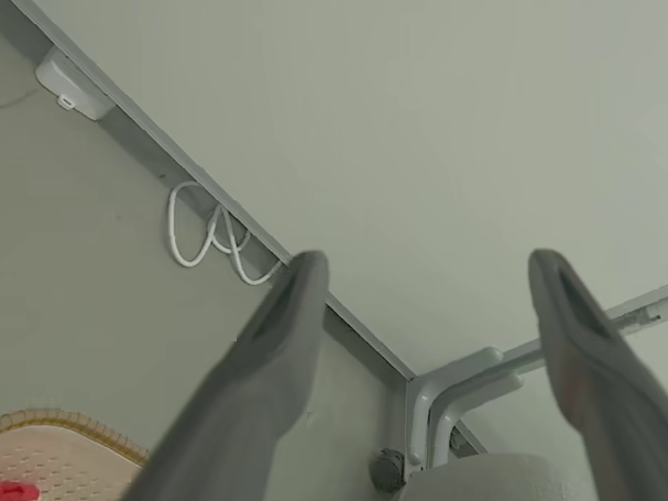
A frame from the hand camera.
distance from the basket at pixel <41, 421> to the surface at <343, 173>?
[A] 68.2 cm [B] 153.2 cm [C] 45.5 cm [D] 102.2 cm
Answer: [C] 45.5 cm
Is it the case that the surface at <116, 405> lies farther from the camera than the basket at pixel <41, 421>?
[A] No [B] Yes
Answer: [B] Yes
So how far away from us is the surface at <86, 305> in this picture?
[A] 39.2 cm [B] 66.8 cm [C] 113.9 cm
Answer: [B] 66.8 cm
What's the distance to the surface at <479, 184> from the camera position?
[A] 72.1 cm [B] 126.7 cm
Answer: [A] 72.1 cm
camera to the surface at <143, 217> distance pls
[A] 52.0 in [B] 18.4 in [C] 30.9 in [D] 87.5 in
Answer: [C] 30.9 in
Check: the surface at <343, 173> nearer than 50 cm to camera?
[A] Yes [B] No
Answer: [B] No
